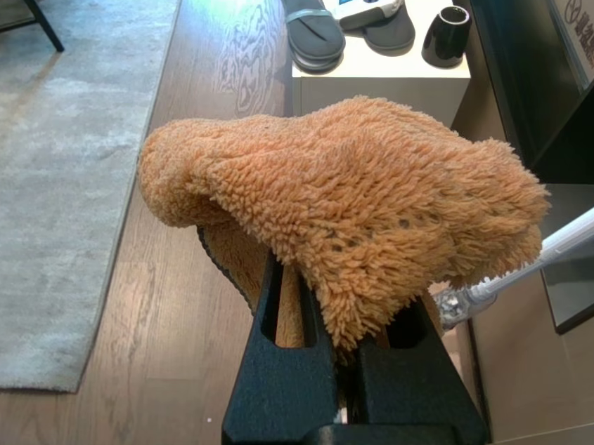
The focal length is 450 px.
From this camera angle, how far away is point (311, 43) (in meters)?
0.975

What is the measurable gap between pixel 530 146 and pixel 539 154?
4.0cm

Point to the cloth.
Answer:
(346,200)

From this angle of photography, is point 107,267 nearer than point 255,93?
Yes

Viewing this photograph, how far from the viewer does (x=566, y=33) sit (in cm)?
74.4

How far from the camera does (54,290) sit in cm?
114.5

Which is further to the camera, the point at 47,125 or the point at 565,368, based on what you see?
the point at 47,125

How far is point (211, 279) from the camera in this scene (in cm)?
117.3

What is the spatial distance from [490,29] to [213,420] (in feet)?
3.572

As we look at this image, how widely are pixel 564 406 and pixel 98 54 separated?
5.584ft

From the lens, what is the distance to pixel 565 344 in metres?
0.693

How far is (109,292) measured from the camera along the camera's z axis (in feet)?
3.770

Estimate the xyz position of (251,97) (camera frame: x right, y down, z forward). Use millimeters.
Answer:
(-162, -421, 1502)

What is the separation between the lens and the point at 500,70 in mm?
975

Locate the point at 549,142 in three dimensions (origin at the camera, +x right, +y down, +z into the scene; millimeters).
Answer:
(438, -139, 786)

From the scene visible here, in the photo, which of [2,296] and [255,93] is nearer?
[2,296]

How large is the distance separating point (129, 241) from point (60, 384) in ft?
1.290

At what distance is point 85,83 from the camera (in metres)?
1.520
